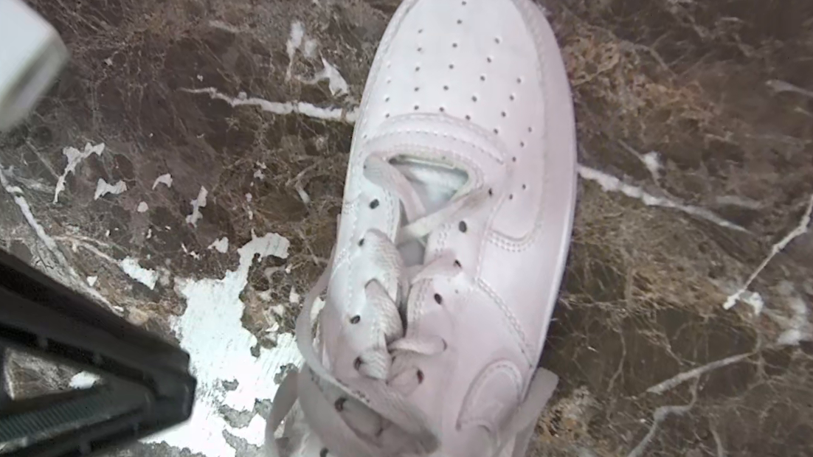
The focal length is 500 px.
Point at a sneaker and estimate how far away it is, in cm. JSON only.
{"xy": [406, 411], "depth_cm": 15.6}
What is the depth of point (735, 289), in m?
0.215
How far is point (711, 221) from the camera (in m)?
0.216
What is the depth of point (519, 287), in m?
0.195
